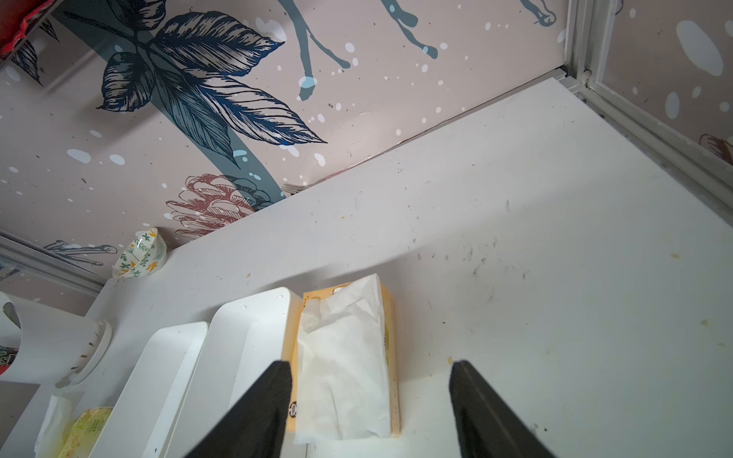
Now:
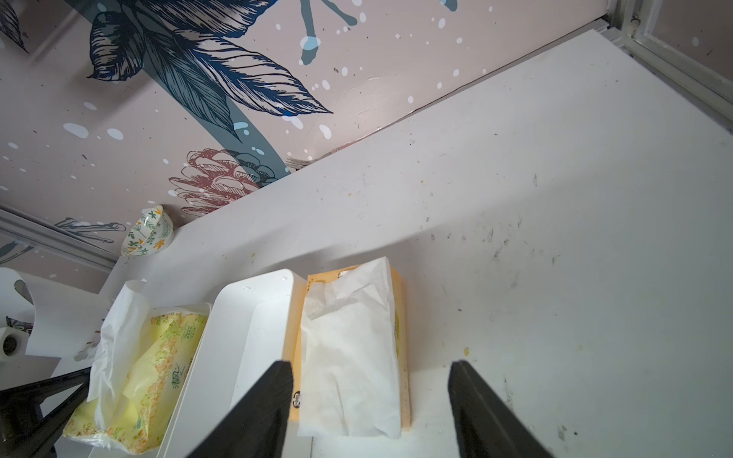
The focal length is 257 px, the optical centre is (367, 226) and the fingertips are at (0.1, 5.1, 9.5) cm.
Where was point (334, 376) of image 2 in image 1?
[329, 384]
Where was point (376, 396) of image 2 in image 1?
[368, 400]
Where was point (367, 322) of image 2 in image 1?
[359, 333]
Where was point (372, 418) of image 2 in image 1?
[364, 421]
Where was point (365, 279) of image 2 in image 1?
[358, 295]
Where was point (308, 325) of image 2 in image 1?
[305, 339]
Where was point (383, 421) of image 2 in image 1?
[375, 423]
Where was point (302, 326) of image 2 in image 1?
[298, 339]
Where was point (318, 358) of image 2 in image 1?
[314, 369]
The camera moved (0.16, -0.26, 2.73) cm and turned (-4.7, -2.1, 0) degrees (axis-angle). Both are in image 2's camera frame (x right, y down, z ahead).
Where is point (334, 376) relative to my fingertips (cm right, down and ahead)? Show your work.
Match in image 1: (329, 384)
Lens distortion: small
Corrected for the turn = (329, 384) rotated by (4.7, 2.1, 0) degrees = (340, 356)
Disparity in y = 356 - 376 = -20 px
Pixels from centre = 356 - 226 = 130 px
Depth = (focal length * move down - pixels from centre * move ahead) / disparity = (257 * (-0.26) - 130 * 2.73) / (-20) = (-66.82 - 354.9) / (-20) = -421.72 / (-20) = 21.1 cm
Right of the camera: about -2.7 cm
Down from the camera: about 11.5 cm
Offset = (right, down, depth) - fingertips = (-2.7, 11.5, 21.1) - (0.1, 5.1, 9.5) = (-2.8, 6.4, 11.6) cm
Is that point where the fingertips would close? no
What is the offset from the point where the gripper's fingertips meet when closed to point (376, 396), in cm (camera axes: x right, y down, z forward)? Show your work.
Match in image 1: (368, 400)
Lens distortion: small
Corrected for the turn = (368, 400) rotated by (4.7, 2.1, 0) degrees = (377, 371)
Disparity in y = 371 - 396 = -25 px
Pixels from centre = 371 - 226 = 145 px
Depth = (focal length * move down - pixels from centre * move ahead) / disparity = (257 * (-0.26) - 145 * 2.73) / (-25) = (-66.82 - 395.85) / (-25) = -462.67 / (-25) = 18.5 cm
Right of the camera: about 0.7 cm
Down from the camera: about 11.4 cm
Offset = (right, down, depth) - fingertips = (0.7, 11.4, 18.5) - (0.1, 5.1, 9.5) = (0.6, 6.3, 9.0) cm
Is that point where the fingertips would close? no
